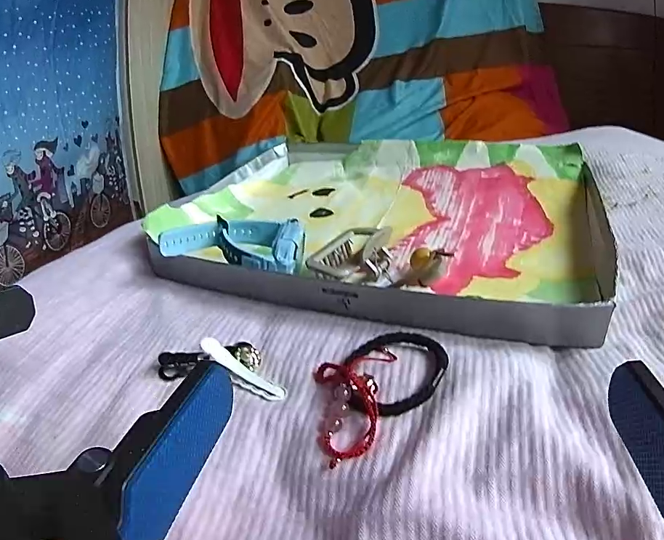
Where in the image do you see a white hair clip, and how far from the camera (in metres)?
(241,368), 0.237 metres

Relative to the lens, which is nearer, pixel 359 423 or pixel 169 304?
pixel 359 423

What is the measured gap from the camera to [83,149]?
39.16 inches

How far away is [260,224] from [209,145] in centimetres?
112.8

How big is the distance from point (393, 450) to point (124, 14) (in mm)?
1433

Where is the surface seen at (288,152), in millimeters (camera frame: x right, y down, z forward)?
(-54, -139, 522)

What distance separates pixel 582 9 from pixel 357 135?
995 millimetres

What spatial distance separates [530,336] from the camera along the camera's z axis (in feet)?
0.776

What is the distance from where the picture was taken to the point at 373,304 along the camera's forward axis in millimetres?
266

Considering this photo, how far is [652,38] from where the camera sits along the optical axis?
1.172 m

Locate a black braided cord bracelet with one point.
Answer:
(413,371)

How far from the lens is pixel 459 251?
335 millimetres

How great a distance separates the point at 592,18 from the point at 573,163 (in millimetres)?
1362

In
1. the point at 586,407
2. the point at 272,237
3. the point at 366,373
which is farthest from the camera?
the point at 272,237

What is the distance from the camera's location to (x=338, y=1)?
1361 mm

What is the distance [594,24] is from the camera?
123.8 centimetres

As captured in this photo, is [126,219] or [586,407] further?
[126,219]

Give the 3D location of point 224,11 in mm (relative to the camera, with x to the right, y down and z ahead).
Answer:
(-401, -848, 1299)

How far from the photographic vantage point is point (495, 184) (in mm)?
405
